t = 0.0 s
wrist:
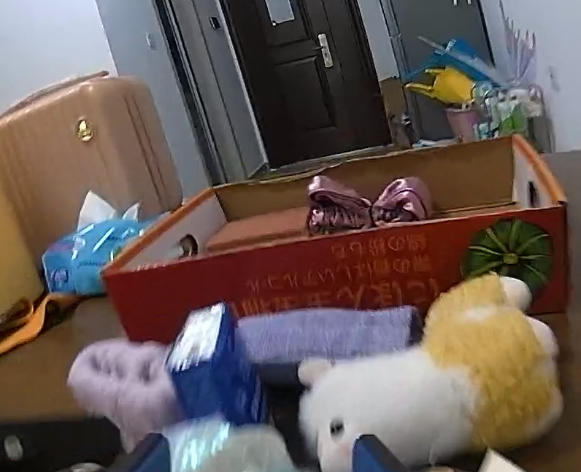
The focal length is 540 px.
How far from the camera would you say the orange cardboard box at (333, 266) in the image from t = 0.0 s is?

Maybe 33.8 cm.

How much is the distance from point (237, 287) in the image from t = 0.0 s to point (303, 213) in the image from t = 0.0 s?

Around 19.3 cm, point to point.

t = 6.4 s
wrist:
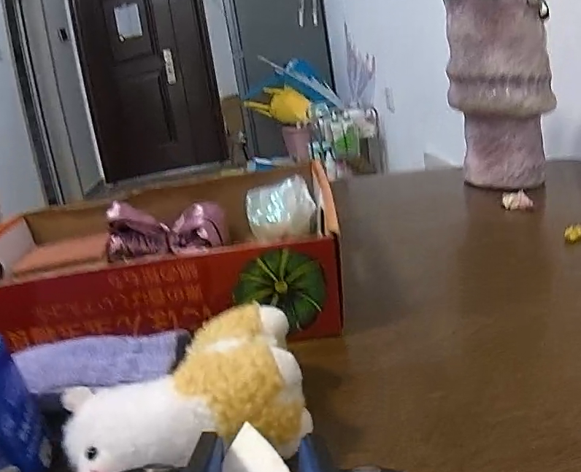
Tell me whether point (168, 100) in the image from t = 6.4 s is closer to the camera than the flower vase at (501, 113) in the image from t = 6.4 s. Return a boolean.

False

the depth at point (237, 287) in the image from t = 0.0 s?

Close to 36.2 cm.

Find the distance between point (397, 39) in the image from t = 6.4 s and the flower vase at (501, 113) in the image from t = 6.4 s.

It's about 125.4 cm.

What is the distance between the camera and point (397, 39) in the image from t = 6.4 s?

About 172.3 cm.

